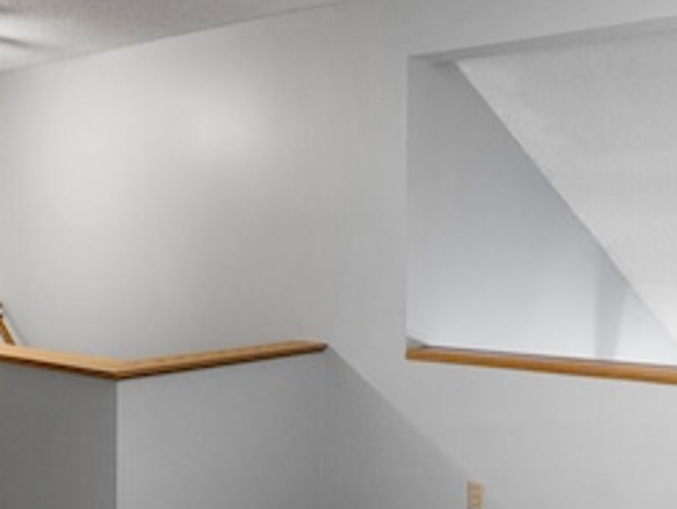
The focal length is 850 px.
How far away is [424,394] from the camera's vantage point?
11.5 ft

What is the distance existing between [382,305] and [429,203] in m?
0.49

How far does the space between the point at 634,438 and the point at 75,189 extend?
353cm

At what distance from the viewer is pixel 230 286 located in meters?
4.30

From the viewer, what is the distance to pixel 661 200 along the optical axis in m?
3.99

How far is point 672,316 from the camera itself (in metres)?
4.65

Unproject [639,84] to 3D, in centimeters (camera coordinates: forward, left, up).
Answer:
(354, -131, 73)

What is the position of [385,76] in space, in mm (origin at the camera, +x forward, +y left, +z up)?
(3649, -218, 758)

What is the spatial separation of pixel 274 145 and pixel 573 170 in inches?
57.8

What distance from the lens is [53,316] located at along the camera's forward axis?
210 inches

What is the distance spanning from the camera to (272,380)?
11.9 feet

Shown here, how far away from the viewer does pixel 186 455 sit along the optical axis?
3.29m

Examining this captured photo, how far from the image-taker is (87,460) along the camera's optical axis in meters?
3.13

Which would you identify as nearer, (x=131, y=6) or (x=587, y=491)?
(x=587, y=491)

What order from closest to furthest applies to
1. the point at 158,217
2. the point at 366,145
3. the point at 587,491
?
1. the point at 587,491
2. the point at 366,145
3. the point at 158,217

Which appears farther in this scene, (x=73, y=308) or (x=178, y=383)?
(x=73, y=308)

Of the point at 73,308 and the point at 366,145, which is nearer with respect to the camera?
the point at 366,145

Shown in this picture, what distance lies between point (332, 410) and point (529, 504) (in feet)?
3.39

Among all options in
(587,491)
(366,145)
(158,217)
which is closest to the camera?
(587,491)

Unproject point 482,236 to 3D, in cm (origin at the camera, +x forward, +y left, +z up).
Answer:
(410, -72, 9)

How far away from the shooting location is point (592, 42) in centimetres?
327

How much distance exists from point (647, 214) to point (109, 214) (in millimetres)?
2931

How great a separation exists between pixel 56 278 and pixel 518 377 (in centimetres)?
313
